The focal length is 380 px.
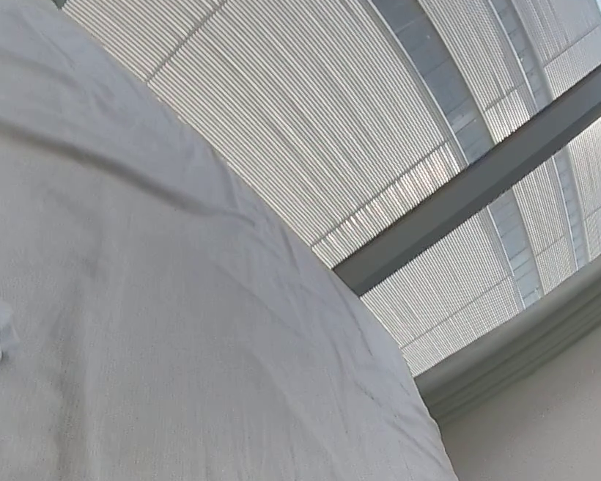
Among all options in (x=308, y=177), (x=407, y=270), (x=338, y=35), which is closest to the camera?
(x=338, y=35)

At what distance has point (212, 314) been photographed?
1.310ft

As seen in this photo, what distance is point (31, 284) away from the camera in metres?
0.215

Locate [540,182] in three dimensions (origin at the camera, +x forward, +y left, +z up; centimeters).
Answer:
(150.6, -98.6, 27.2)

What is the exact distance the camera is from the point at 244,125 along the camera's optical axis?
3.953 feet

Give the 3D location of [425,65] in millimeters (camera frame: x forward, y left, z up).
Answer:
(1266, -425, 590)

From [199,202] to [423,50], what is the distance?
1031mm

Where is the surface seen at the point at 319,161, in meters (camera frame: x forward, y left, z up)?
(1.334, -0.069, 0.269)

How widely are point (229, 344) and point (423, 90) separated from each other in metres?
1.217

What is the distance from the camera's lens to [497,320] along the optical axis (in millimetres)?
1818

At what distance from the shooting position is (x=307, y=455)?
1.191ft

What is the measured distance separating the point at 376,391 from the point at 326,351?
0.727 feet

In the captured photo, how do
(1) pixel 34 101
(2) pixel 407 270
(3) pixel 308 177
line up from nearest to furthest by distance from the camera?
(1) pixel 34 101, (3) pixel 308 177, (2) pixel 407 270

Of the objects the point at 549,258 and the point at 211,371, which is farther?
the point at 549,258

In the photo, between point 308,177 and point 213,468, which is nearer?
point 213,468

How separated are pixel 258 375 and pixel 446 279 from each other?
1.408 metres

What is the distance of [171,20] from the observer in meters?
1.008

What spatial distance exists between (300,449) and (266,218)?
0.679 meters

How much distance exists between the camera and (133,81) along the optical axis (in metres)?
0.850

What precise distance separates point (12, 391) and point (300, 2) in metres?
1.236

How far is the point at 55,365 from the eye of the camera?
189 mm

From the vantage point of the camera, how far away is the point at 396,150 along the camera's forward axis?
54.43 inches
